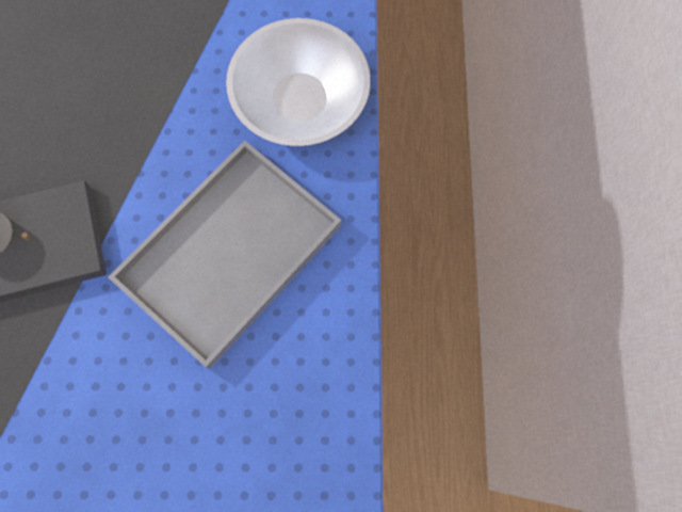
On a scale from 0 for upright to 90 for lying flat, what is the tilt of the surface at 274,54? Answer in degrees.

51

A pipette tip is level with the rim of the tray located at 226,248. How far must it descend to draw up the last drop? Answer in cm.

1.1

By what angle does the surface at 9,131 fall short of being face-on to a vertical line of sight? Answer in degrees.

0

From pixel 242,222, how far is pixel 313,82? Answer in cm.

13.2

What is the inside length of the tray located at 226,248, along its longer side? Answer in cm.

13.9

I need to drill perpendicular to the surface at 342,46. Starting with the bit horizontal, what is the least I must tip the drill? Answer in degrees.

38

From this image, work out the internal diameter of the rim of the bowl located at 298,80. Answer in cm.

10.2

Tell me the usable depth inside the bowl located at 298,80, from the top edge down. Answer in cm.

2.6

